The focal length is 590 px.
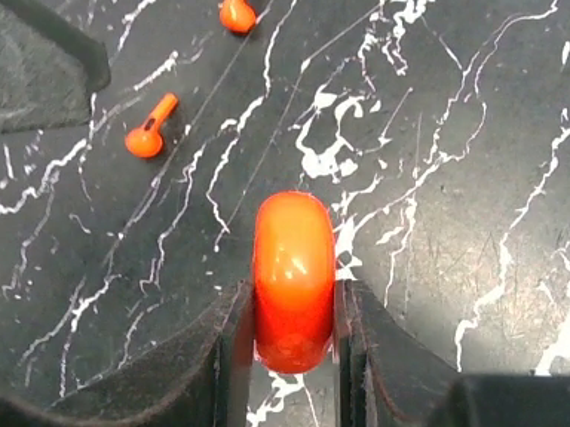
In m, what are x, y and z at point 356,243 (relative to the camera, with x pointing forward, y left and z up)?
(0.254, -0.032, -0.013)

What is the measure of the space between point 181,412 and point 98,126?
9.69 inches

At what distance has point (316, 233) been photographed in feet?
0.471

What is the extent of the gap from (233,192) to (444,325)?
0.111 metres

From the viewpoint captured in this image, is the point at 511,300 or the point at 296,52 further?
the point at 296,52

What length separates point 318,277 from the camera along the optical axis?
0.457ft

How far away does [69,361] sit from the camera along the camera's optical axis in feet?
0.906

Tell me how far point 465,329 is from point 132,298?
15.0 cm

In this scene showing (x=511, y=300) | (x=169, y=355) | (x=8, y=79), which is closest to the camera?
(x=169, y=355)

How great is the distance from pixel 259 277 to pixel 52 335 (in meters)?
0.177

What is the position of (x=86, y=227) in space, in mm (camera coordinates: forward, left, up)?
(285, 94, -7)

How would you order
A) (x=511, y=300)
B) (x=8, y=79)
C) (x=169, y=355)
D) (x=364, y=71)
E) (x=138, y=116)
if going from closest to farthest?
(x=169, y=355), (x=8, y=79), (x=511, y=300), (x=364, y=71), (x=138, y=116)

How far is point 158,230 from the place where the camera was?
0.906 feet

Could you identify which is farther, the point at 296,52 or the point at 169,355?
the point at 296,52

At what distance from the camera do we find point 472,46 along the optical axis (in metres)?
0.257

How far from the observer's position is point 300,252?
0.139m

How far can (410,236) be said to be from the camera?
0.819ft

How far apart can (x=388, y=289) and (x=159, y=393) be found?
0.599 feet

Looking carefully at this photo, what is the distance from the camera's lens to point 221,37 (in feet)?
0.935

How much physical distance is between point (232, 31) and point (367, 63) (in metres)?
0.068

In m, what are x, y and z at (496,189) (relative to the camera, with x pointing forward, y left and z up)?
(0.244, -0.091, 0.011)

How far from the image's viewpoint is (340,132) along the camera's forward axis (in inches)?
10.39

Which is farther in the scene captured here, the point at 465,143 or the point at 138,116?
the point at 138,116
